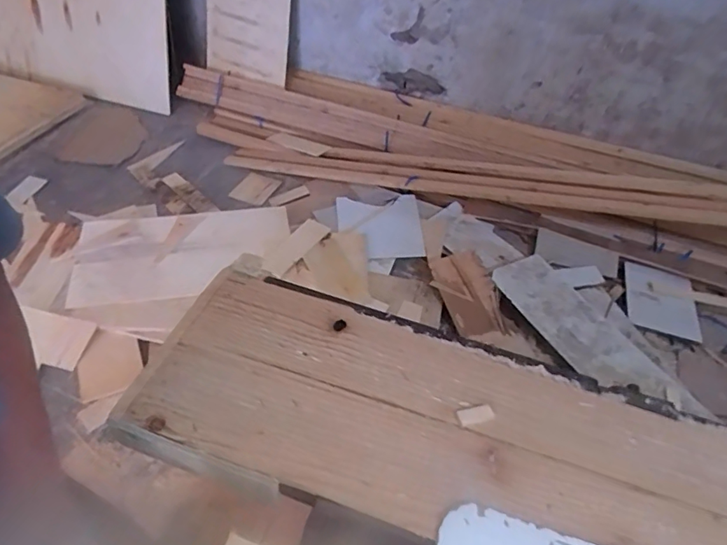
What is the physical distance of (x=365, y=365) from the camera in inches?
23.15

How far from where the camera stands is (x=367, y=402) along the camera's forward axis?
554mm

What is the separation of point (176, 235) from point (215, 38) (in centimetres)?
126.2

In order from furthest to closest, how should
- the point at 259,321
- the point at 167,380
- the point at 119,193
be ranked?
the point at 119,193
the point at 259,321
the point at 167,380

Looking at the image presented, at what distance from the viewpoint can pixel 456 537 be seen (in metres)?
0.454

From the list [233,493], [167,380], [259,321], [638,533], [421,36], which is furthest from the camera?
[421,36]

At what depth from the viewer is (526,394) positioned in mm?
573

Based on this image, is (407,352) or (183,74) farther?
(183,74)

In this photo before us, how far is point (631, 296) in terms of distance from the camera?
5.967 feet

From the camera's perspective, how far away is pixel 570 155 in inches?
85.54

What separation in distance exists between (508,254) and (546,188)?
281 mm

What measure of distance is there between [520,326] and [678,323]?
0.559 meters

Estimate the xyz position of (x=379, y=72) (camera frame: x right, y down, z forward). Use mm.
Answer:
(80, -1027, 2551)

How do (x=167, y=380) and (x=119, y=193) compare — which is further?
(x=119, y=193)

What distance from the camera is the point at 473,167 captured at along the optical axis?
79.26 inches

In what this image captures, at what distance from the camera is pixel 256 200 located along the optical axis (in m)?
2.151

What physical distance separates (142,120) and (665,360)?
2611mm

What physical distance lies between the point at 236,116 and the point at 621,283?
1961 millimetres

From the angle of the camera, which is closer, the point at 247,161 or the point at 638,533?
the point at 638,533

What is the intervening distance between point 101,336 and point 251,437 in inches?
49.49

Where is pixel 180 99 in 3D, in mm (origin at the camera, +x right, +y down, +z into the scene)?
(-966, -915, 2623)

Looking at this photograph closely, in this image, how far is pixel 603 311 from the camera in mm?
1659

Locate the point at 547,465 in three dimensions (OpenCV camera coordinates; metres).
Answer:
(0.189, 0.199, 0.511)
